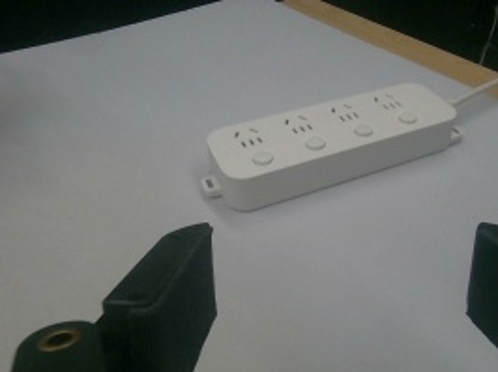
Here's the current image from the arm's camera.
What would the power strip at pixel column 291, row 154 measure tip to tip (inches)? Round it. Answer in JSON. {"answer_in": 8}
